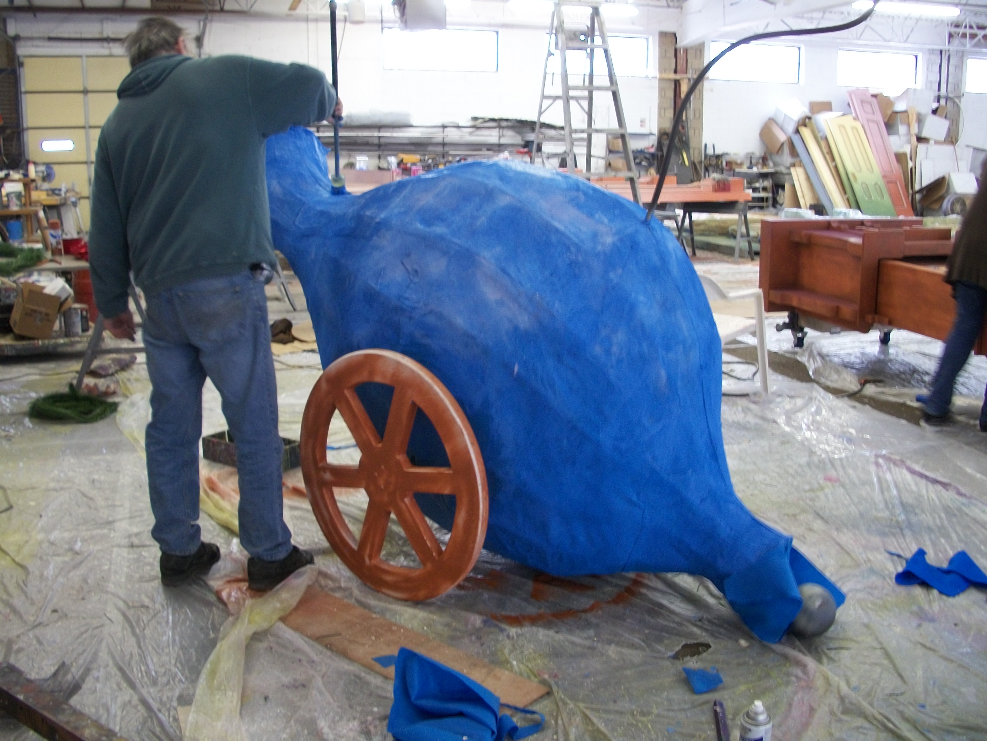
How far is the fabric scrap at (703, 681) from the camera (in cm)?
257.3
